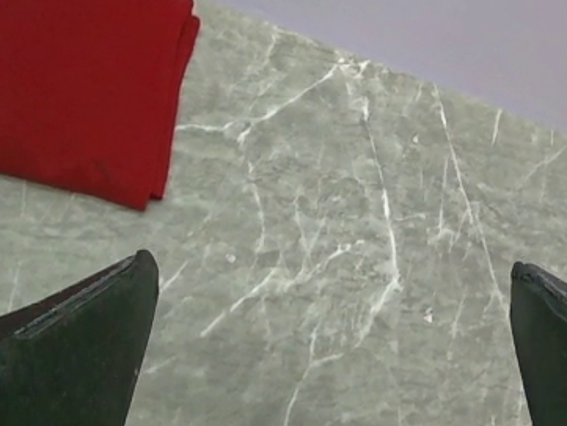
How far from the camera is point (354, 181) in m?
0.56

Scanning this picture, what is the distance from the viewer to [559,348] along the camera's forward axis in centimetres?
10.8

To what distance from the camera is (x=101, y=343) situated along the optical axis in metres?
0.12

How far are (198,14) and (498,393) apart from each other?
441mm

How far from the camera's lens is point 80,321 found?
0.12 metres

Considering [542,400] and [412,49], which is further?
[412,49]

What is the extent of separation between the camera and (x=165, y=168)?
48.6 centimetres

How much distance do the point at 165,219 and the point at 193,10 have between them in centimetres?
23.2

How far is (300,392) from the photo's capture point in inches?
17.56

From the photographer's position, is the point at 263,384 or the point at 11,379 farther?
the point at 263,384

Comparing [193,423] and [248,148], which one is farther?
[248,148]

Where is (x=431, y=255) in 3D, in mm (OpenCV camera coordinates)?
(136, 39, 555)

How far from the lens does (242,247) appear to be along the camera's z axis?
488mm

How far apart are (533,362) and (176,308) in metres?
0.34

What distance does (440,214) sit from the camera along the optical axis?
0.58m

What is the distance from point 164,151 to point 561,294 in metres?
0.41

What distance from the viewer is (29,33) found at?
0.48m

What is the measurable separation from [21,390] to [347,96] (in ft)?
1.80

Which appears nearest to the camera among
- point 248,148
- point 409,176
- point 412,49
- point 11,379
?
point 11,379

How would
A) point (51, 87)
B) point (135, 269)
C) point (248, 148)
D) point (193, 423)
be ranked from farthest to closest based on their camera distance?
point (248, 148), point (51, 87), point (193, 423), point (135, 269)

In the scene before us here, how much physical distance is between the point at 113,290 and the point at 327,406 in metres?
0.35

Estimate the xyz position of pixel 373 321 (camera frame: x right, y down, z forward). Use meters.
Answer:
(0.073, 0.088, 0.497)

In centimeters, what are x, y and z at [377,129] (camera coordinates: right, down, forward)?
(9.5, -8.3, 60.9)
